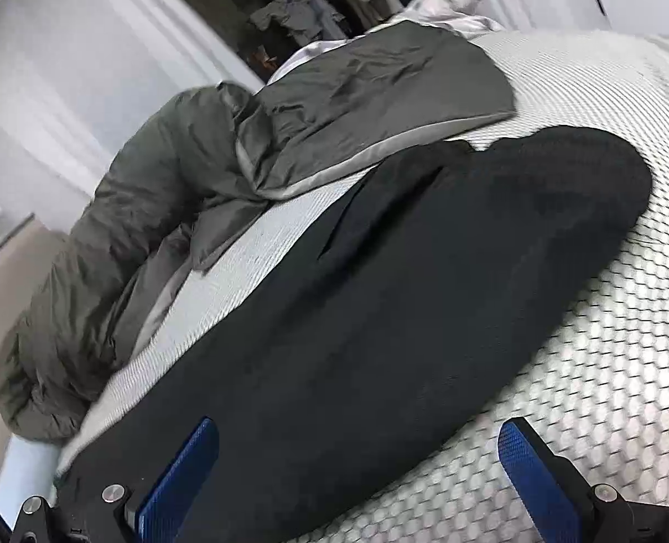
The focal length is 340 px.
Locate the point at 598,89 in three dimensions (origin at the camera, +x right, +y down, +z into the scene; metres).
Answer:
(0.326, -0.254, 0.290)

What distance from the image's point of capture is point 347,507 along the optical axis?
0.521 ft

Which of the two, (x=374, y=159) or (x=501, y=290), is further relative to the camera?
(x=374, y=159)

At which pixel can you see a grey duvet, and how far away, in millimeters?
(133, 255), 741 millimeters

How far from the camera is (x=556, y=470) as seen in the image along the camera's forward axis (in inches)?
2.48

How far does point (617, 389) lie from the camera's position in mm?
117

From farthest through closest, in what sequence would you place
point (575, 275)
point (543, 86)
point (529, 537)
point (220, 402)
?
point (543, 86), point (220, 402), point (575, 275), point (529, 537)

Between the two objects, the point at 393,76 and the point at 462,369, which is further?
the point at 393,76

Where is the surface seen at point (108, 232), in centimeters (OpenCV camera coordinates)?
(-56.6, -12.0, 71.7)

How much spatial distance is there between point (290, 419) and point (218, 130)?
2.128ft

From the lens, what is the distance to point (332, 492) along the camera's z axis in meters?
0.158

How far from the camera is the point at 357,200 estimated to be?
0.324 meters

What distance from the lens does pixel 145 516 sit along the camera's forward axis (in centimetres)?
5.4

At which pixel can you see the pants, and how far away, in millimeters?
(399,305), 207 millimeters

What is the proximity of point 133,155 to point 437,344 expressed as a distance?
0.911 meters

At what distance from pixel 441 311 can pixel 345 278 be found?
104mm

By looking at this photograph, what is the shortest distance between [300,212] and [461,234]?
0.365 meters

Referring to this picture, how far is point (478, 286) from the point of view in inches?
6.83

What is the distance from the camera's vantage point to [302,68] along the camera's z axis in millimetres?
879
